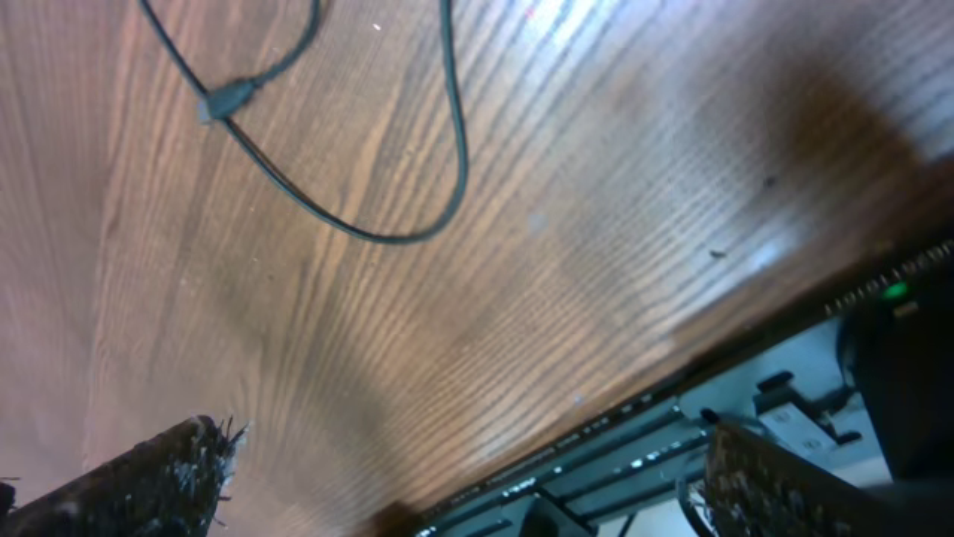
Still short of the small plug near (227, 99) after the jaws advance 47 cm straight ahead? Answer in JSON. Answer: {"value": false}
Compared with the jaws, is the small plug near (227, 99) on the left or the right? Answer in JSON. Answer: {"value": "left"}
